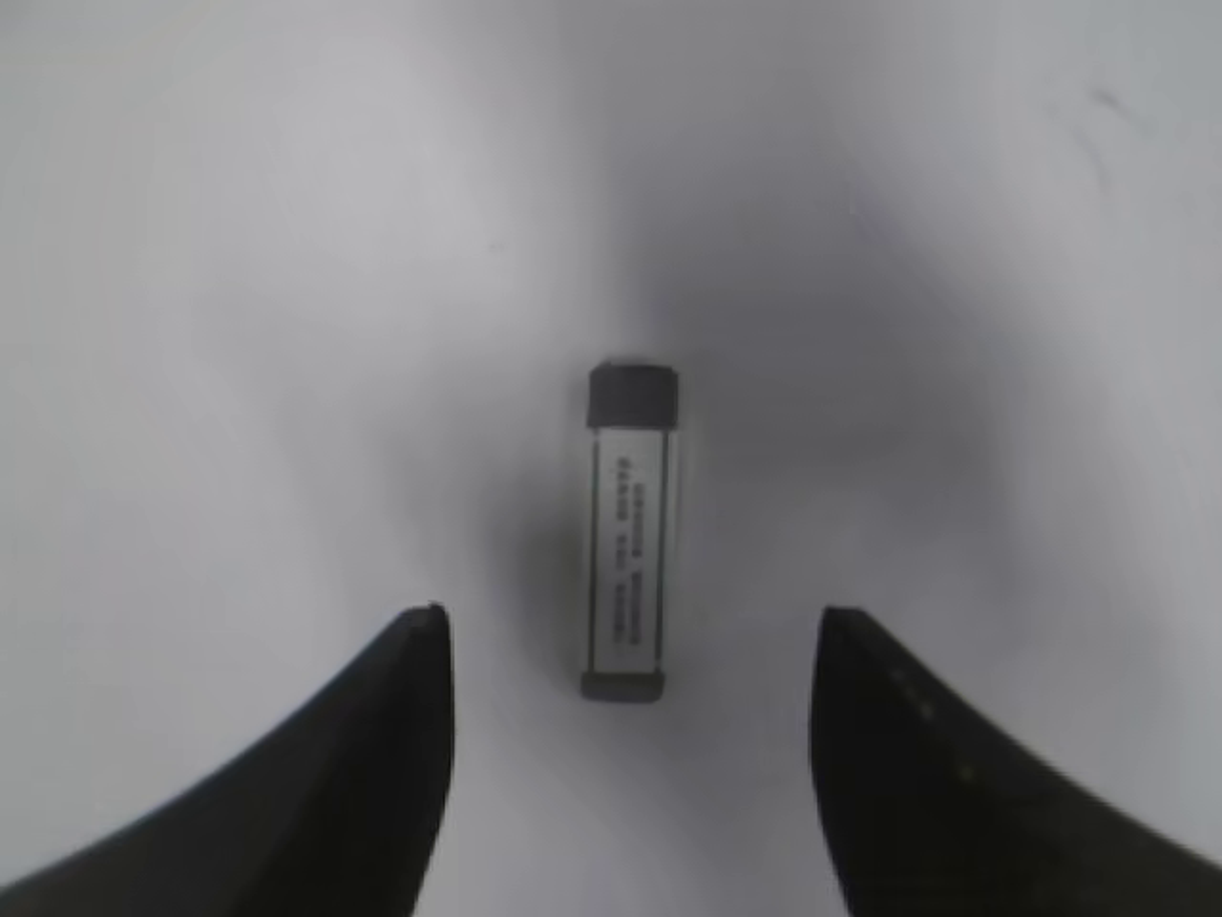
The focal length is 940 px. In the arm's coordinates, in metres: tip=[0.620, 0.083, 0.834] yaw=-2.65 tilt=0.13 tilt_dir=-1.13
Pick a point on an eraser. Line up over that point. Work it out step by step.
Eraser: pixel (634, 526)
Where the gripper would land: (626, 564)
Offset right in the image ≈ 0.002 m
Offset up in the image ≈ 0.007 m
Image right, in the arm's axes = (cos(yaw), sin(yaw)) = (cos(-2.65), sin(-2.65)) = (-0.882, -0.472)
Image up, in the arm's axes = (-sin(yaw), cos(yaw)) = (0.472, -0.882)
Move = offset right * image right + offset up * image up = 0.002 * (-0.882, -0.472) + 0.007 * (0.472, -0.882) = (0.002, -0.007) m
Target = tip + move = (0.620, 0.083) + (0.002, -0.007) = (0.622, 0.076) m
Distance to move = sqrt(0.002^2 + (-0.007)^2) = 0.007 m
Lined up to begin with (within 0.02 m)? 0.007 < 0.02, so yes
